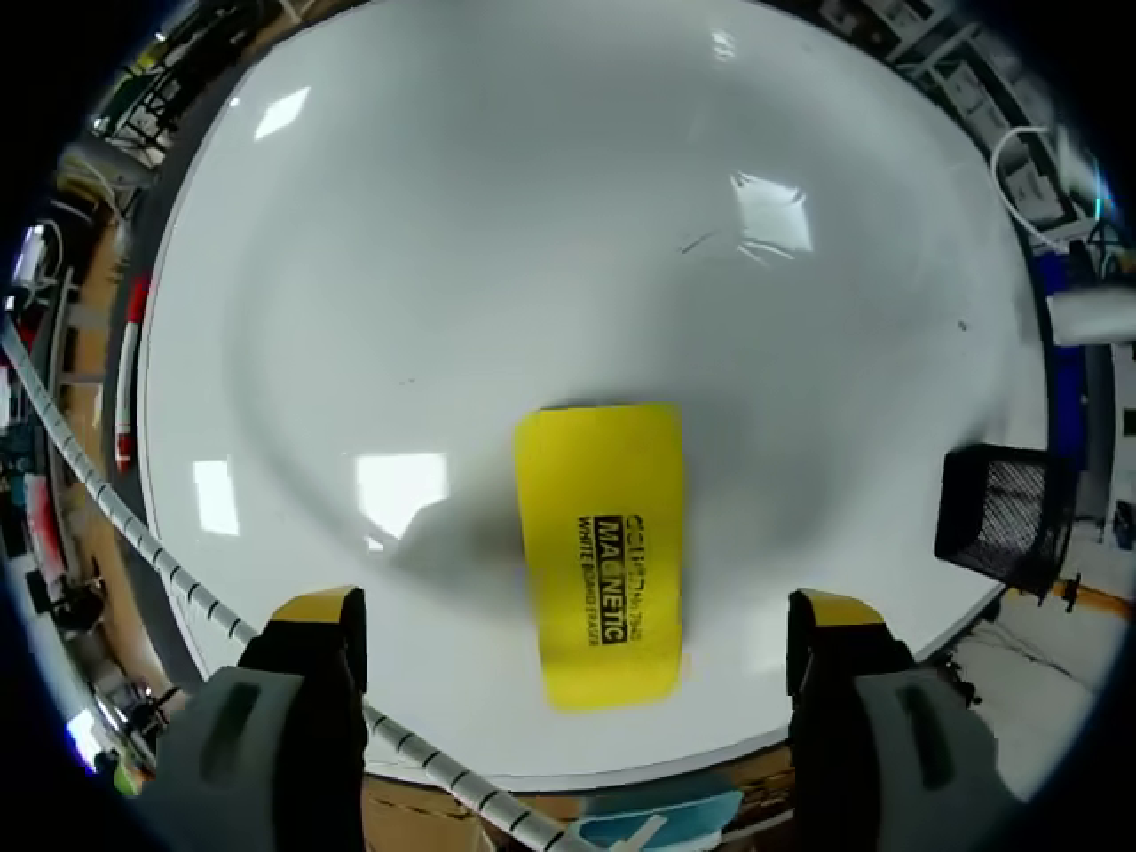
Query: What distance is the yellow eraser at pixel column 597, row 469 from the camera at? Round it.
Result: 4 in
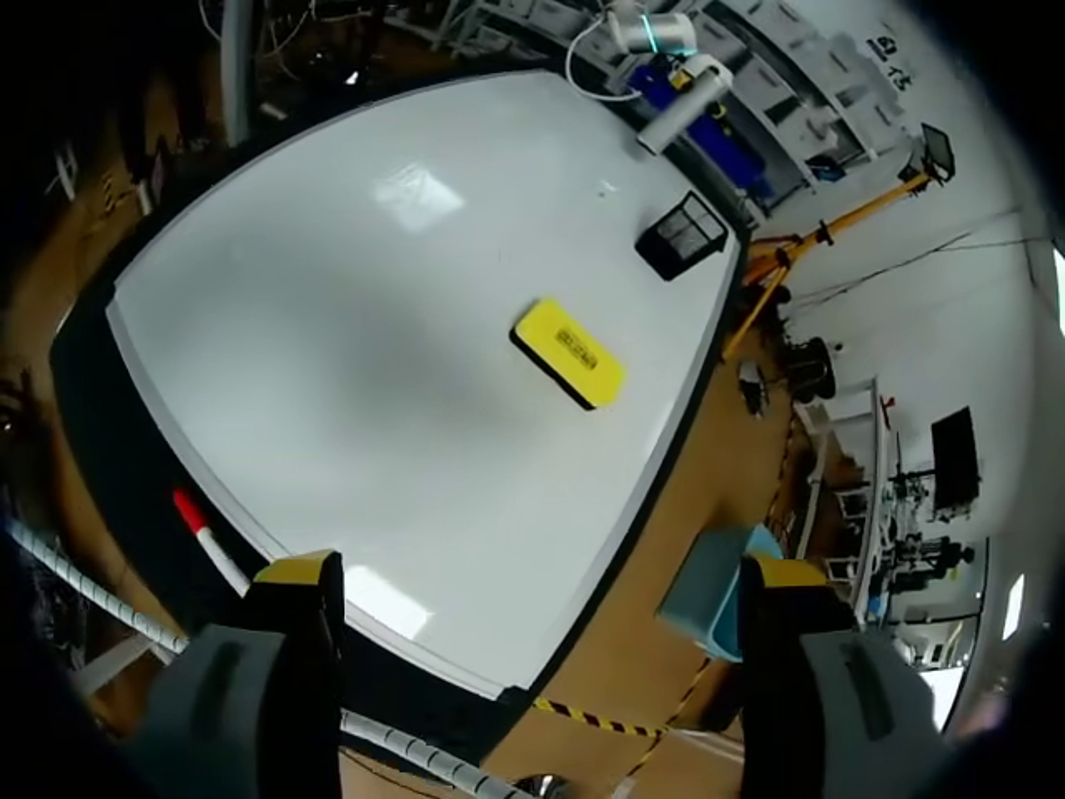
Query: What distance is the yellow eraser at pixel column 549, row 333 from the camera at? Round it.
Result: 12 in
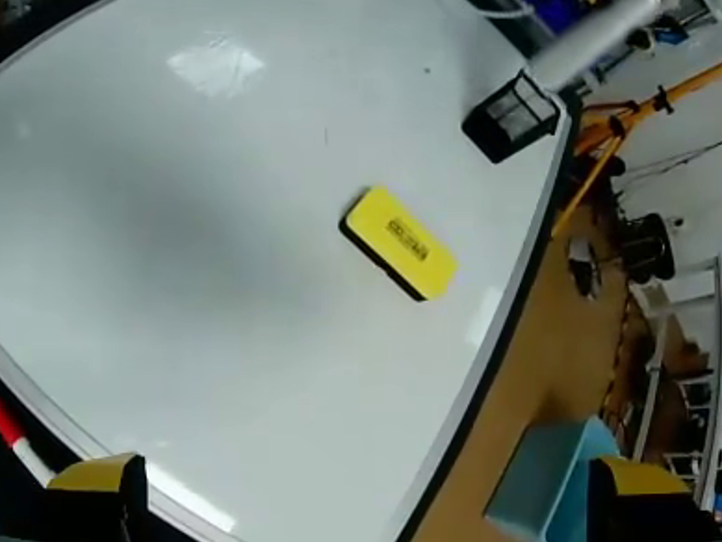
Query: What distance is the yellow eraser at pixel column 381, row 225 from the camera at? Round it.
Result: 13 in
